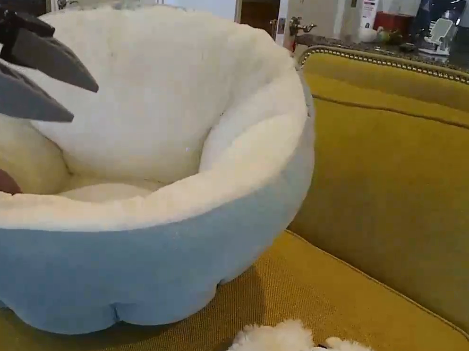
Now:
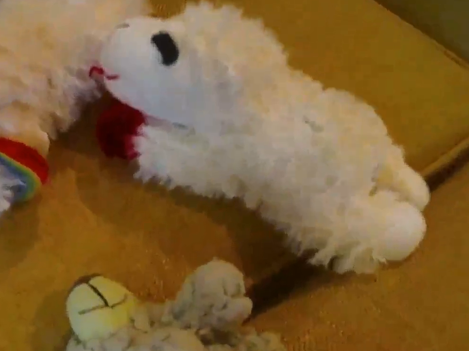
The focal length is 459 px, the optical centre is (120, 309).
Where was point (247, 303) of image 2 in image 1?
out of view
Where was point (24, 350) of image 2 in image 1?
out of view
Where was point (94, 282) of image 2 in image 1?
out of view
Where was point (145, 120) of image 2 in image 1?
out of view
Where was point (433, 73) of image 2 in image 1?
[441, 340]
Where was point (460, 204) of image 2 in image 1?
out of view
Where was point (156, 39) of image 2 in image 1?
out of view
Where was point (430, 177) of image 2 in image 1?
out of view
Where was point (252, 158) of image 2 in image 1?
out of view
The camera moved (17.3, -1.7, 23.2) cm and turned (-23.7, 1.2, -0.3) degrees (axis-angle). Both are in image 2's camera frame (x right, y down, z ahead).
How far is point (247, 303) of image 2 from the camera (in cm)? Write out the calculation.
Match in image 1: out of view, so can't triangulate
Depth ~ 14.8 cm
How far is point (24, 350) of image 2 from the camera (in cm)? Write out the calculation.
Match in image 1: out of view, so can't triangulate
Depth ~ 20.1 cm
